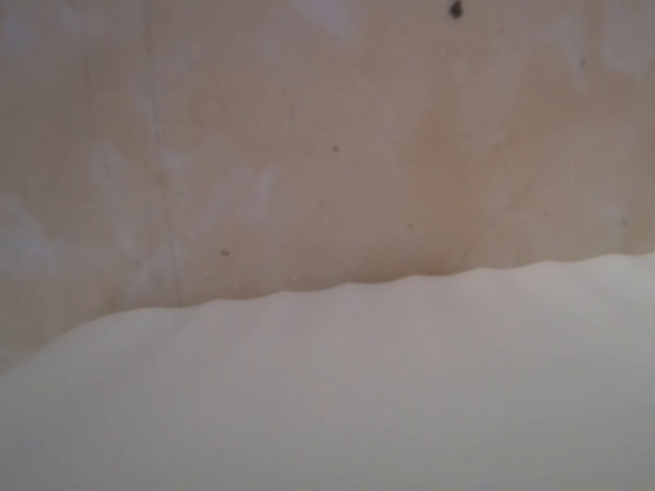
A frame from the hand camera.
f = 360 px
Prompt: What distance is the spot at pixel (586, 120) from the camera at, in inches?
Response: 2.7 inches

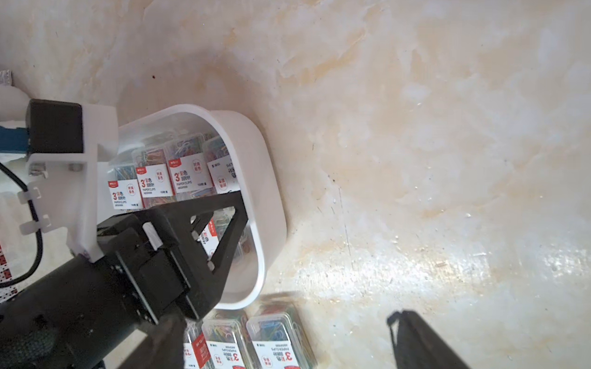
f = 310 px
Prompt: What distance is the spot at pixel (444, 117) from the camera at, in inches?
Response: 8.8 inches

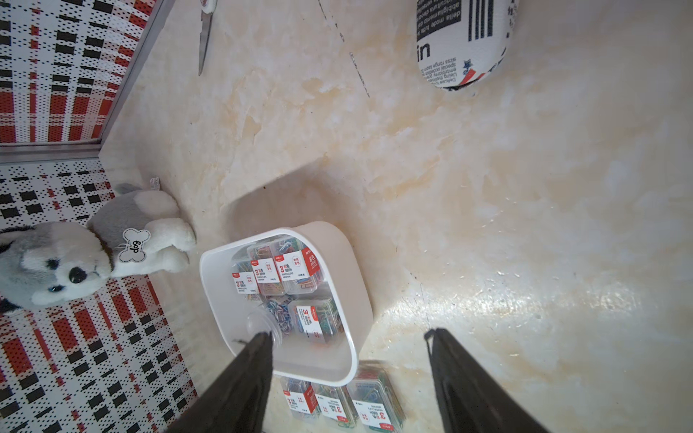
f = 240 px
Prompt: What distance is the spot at pixel (362, 216) from the camera at, in inches?
Response: 10.4 inches

